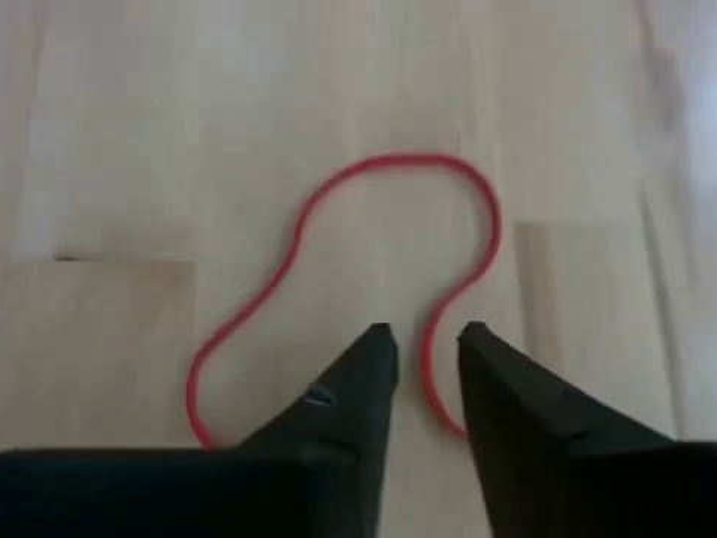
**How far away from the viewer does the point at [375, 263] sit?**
Around 5.2in.

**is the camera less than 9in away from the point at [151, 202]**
Yes.

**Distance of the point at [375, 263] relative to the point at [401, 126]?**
Around 1.7in.

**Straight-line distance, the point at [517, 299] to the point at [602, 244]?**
Around 1.3in.

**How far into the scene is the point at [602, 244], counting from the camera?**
Around 5.6in.

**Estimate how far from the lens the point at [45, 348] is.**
Around 4.6in.

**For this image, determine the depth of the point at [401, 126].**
Around 5.6in.

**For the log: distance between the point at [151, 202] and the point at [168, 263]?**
Around 0.7in.

